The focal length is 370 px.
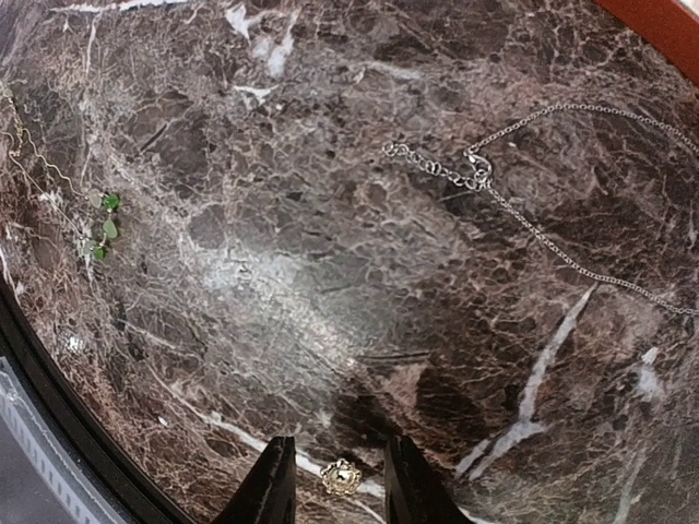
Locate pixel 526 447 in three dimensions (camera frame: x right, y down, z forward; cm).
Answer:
(5.8, 5.7, 9.7)

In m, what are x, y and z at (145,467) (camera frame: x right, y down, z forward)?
(-0.096, 0.101, 0.149)

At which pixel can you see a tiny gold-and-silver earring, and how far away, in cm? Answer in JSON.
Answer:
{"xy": [342, 476], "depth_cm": 11.6}

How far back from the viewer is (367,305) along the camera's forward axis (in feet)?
0.363

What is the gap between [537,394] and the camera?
0.314ft

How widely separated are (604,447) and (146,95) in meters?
0.218

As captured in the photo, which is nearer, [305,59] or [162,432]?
[305,59]

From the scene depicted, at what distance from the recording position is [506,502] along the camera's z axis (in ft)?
0.324

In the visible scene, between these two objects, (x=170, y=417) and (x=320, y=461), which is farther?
(x=170, y=417)

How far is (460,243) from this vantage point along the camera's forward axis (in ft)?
0.333

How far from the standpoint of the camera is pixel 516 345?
98 mm

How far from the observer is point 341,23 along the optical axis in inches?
4.26

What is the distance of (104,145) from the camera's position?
0.146 meters

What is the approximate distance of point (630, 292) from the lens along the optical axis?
8.6cm

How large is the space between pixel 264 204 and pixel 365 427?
0.079 metres

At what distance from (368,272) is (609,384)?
83 mm

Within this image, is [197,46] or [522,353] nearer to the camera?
[522,353]

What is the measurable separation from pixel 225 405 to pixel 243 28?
14.3cm

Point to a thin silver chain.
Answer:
[553, 247]
